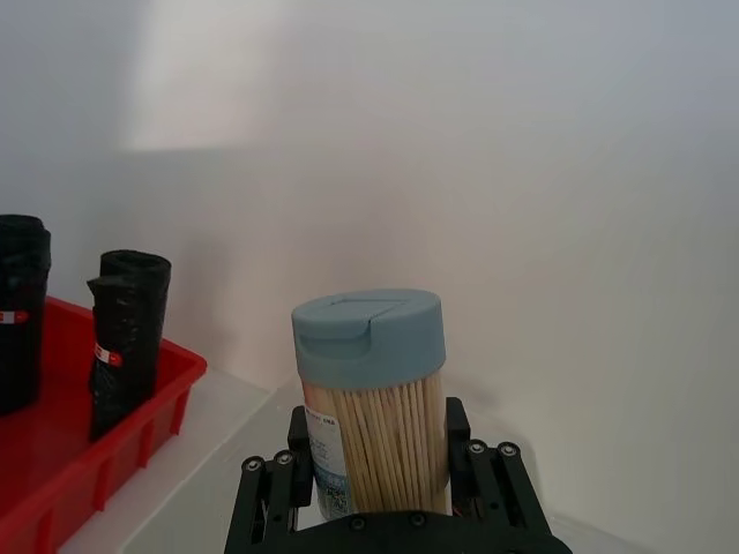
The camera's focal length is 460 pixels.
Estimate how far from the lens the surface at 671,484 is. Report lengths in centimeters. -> 42.9
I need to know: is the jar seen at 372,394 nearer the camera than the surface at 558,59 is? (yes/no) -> yes
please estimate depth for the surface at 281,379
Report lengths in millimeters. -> 508
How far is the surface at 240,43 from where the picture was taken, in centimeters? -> 42.4
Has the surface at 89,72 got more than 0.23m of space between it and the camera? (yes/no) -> yes
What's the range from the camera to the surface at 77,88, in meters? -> 0.476
